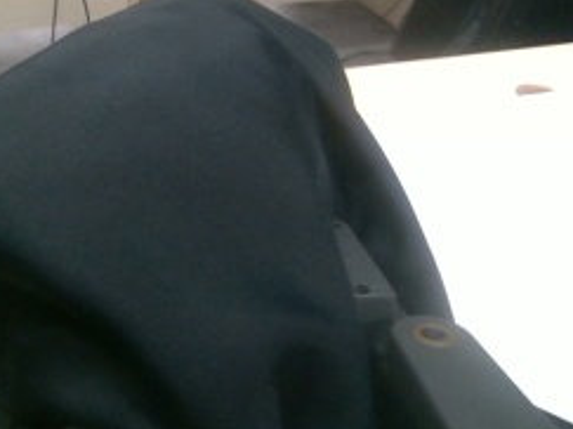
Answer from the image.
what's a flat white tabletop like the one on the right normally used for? putting things on or working at
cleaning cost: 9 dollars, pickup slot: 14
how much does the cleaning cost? 9 dollars
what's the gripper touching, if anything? some dark fabric
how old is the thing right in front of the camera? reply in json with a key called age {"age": "can't tell from the photo"}
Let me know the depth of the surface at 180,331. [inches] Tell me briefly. The depth is 2.4 inches.
